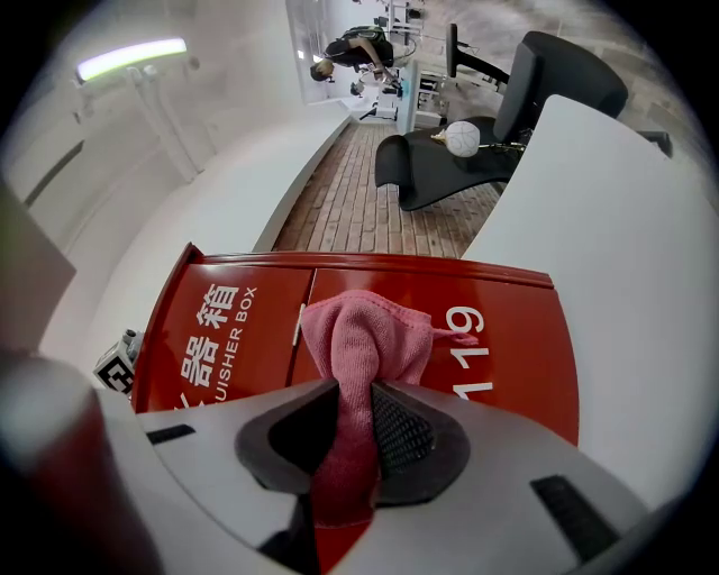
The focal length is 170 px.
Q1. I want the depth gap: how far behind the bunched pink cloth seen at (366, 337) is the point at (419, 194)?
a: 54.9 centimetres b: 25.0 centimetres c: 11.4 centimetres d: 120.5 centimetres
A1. a

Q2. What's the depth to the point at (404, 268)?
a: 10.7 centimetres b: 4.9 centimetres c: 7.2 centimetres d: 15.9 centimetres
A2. d

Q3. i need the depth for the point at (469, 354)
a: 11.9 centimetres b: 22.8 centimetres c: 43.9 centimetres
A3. a

